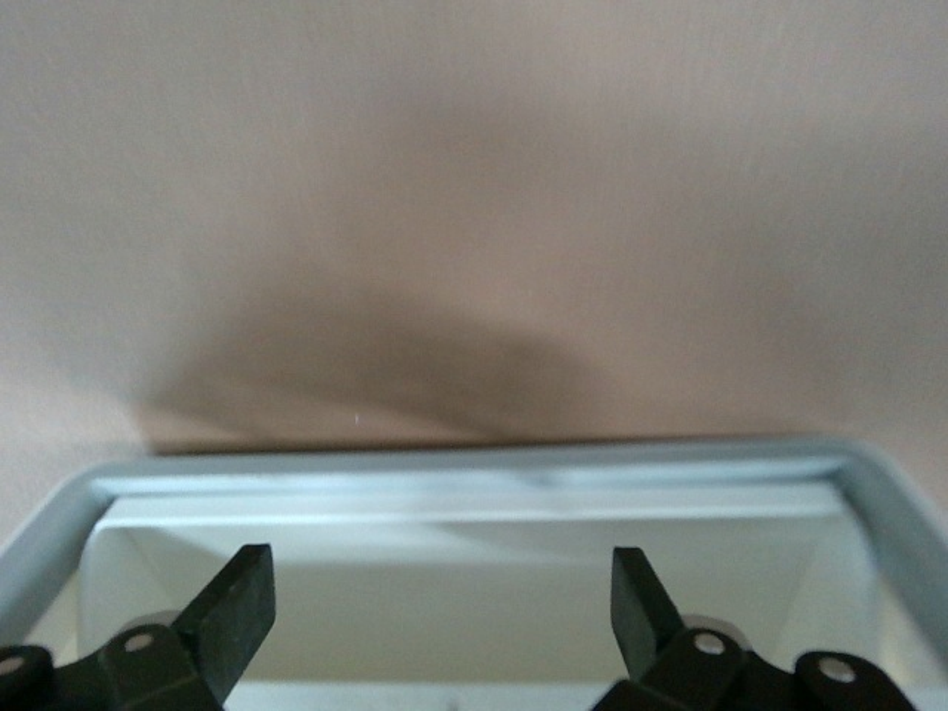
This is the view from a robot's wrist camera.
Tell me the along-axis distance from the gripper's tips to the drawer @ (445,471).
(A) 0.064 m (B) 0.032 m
(B)

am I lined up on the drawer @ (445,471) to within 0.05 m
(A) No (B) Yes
(B)

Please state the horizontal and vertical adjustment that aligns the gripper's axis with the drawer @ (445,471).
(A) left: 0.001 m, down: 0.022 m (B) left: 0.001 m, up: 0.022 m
(B)

